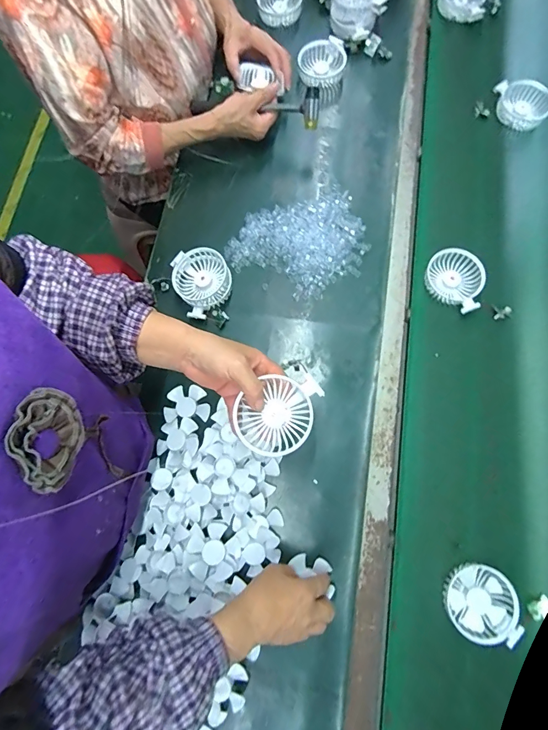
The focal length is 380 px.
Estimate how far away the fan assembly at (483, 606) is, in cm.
50.9
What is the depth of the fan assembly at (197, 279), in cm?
61.8
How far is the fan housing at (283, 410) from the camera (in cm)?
43.6
